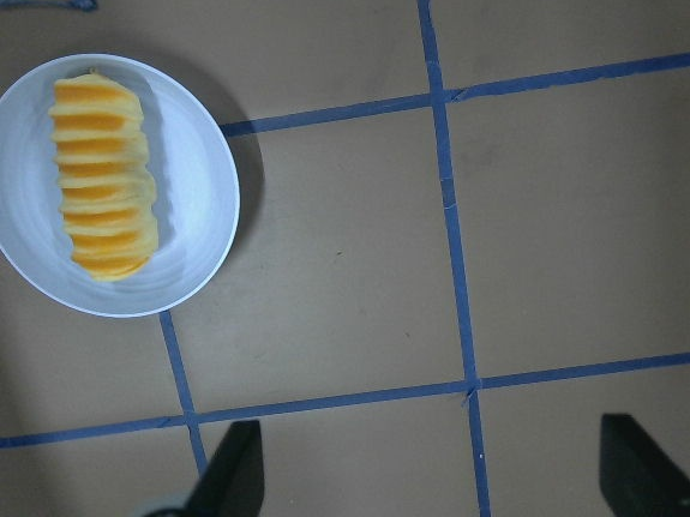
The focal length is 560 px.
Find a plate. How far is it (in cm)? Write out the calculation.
Position in the image: (196, 208)
Opposite edges: (120, 56), (120, 317)
Span in pixels = 317 - 56 = 261 px
True span ~ 20.0 cm
Depth = focal length * true span / span in pixels = 560 * 20.0 / 261 = 42.9 cm
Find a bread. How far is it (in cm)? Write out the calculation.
Position in the image: (102, 150)
Opposite edges: (93, 73), (117, 280)
Span in pixels = sqrt((117 - 93)**2 + (280 - 73)**2) = 208 px
True span ~ 15.2 cm
Depth = focal length * true span / span in pixels = 560 * 15.2 / 208 = 40.9 cm
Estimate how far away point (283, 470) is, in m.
0.498
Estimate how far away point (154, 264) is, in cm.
45.3
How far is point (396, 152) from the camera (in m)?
0.432
